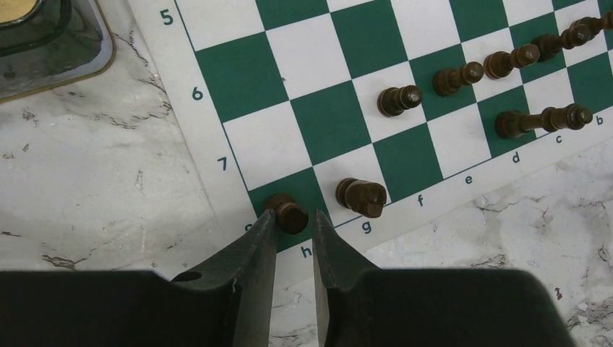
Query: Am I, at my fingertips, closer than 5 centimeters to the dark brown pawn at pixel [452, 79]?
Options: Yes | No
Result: No
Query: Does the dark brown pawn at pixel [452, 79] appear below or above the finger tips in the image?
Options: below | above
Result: above
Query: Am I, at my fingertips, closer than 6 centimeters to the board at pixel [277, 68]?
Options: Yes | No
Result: No
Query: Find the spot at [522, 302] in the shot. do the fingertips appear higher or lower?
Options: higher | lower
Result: higher
